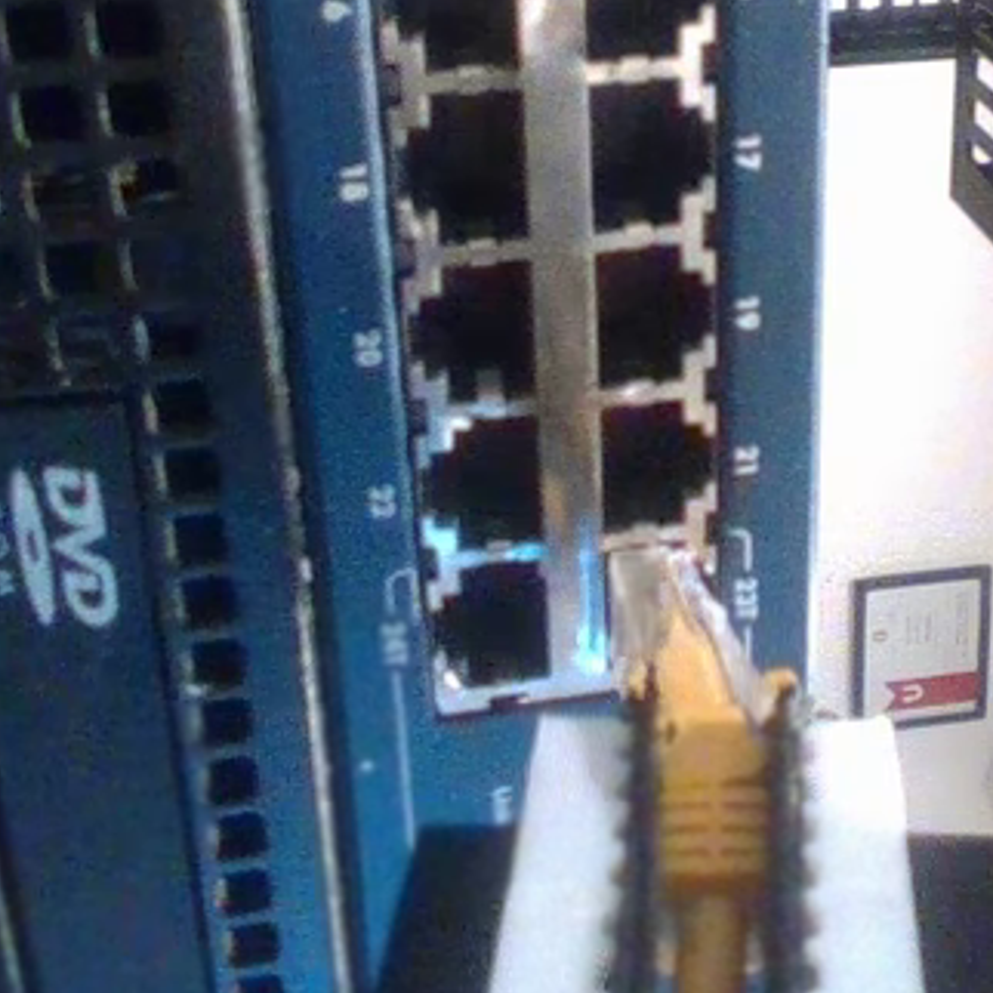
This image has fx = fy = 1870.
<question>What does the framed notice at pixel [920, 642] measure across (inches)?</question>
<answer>11.2 inches</answer>
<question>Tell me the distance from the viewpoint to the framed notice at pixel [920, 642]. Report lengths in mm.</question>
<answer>3955 millimeters</answer>
